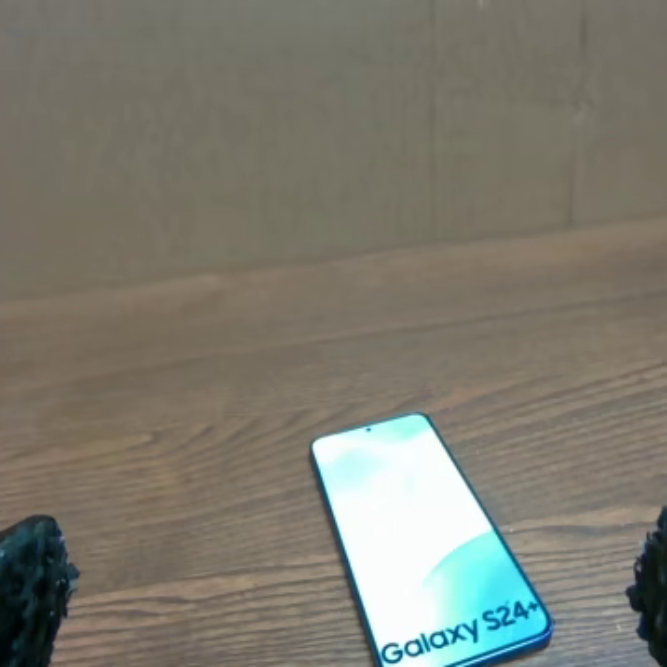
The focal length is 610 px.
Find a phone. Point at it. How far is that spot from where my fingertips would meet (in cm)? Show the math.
Where the fingertips would meet: pixel (358, 551), depth ≈ 9.5 cm
Phone: pixel (451, 608), depth ≈ 25.8 cm
Ahead = object depth − fingertip depth = 25.8 − 9.5 = 16.3 cm
Right of the fingertips ≈ 3.8 cm
Down from the fingertips ≈ 8.3 cm
Distance = √(ahead² + right² + down²) = √(16.3² + 3.8² + 8.3²) = 18.7 cm
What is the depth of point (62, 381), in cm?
45.4
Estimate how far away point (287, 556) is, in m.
0.300
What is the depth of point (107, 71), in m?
0.499
